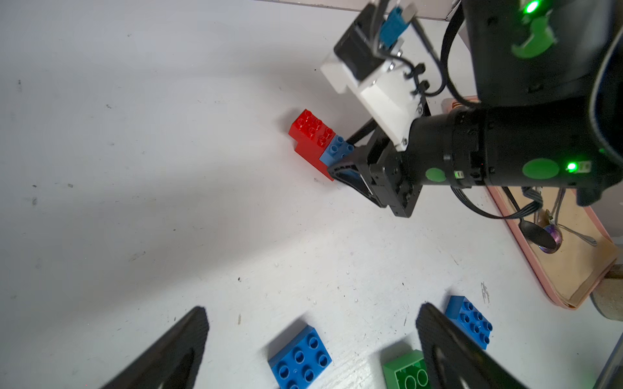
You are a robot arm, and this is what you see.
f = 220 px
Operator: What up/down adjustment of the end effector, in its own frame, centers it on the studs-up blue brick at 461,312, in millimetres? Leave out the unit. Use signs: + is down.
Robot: 156
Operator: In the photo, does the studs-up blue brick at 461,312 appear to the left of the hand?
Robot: Nope
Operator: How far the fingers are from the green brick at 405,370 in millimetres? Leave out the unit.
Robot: 212
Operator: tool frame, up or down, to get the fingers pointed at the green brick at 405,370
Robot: down
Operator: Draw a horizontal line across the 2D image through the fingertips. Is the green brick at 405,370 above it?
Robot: Nope
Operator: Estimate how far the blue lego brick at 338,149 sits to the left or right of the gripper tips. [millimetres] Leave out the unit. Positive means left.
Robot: -34
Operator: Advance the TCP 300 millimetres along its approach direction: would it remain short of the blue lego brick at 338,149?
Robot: Nope
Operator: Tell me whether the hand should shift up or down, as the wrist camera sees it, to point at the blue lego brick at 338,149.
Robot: up
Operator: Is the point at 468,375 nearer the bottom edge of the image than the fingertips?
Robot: Yep
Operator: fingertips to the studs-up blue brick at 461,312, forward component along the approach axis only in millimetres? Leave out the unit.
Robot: 112
